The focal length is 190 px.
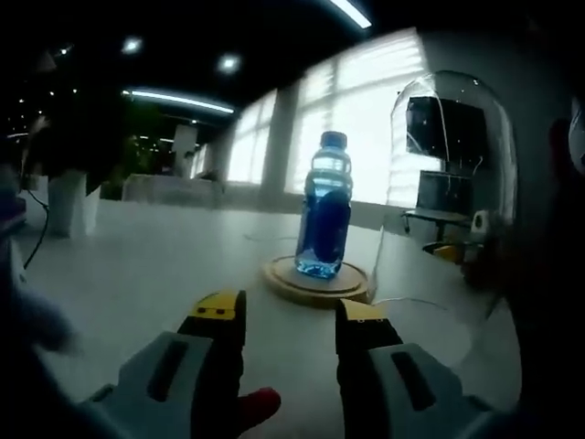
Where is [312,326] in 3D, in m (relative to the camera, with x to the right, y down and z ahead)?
(0.015, 0.123, 0.182)

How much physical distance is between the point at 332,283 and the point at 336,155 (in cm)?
17.7

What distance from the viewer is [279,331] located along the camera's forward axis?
0.17 m

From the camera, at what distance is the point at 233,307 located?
0.09 metres

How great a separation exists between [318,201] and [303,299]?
12.9 centimetres

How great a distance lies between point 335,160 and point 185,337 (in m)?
0.25

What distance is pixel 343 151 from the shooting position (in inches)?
10.15

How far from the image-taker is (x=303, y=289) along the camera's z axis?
0.23 metres

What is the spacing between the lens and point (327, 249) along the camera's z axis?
10.30 inches

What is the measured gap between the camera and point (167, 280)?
0.21 metres

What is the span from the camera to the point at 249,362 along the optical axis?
0.12 metres

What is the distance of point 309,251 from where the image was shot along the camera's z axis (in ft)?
0.89

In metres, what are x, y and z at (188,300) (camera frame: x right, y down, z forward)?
(-0.130, 0.104, 0.186)

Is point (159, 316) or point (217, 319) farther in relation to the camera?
point (159, 316)

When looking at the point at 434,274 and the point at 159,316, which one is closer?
the point at 159,316

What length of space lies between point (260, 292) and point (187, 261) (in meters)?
0.16

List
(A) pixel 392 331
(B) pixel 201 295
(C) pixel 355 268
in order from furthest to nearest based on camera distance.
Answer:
(C) pixel 355 268 → (B) pixel 201 295 → (A) pixel 392 331
